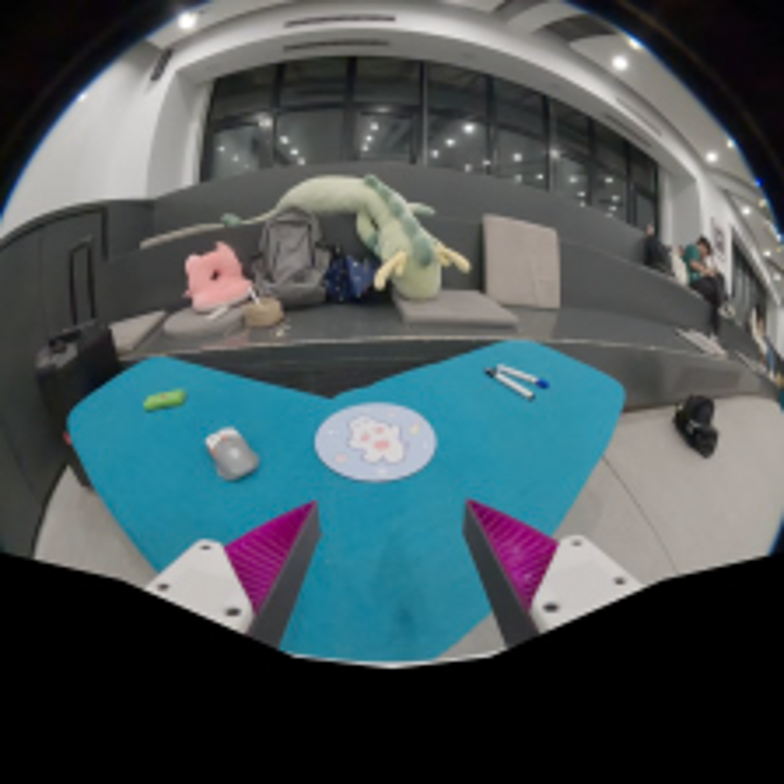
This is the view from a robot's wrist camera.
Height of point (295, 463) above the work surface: 0.0 centimetres.
